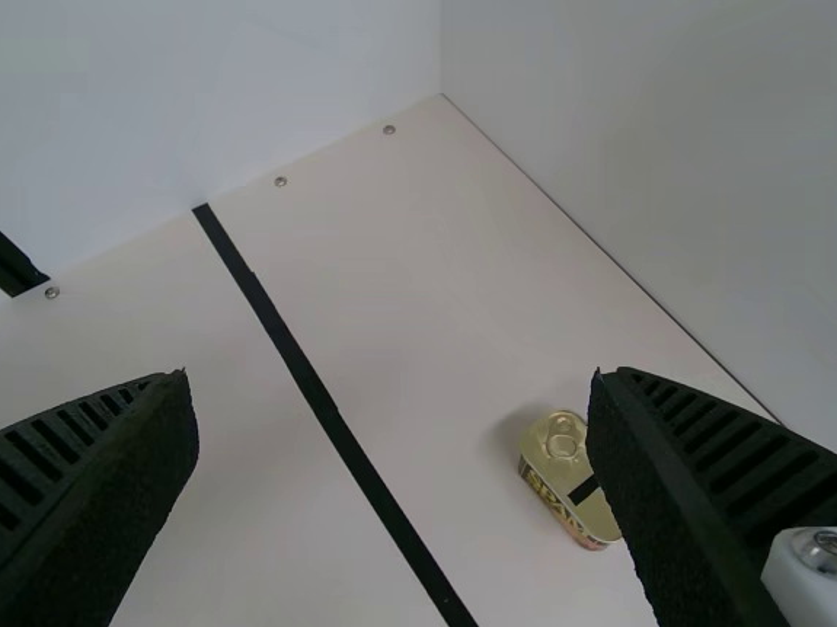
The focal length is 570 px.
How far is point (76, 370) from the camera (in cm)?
52.4
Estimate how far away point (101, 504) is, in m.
0.080
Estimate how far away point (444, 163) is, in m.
0.632
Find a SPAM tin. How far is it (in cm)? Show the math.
Location: (568, 472)
Edges: (542, 416), (584, 546)
Apparent size = √((584 − 542)² + (546 − 416)²) = 137 px
Physical size ≈ 10.0 cm
Distance from the camera = focal length × physical size / apparent size = 570 × 10.0 / 137 = 41.6 cm
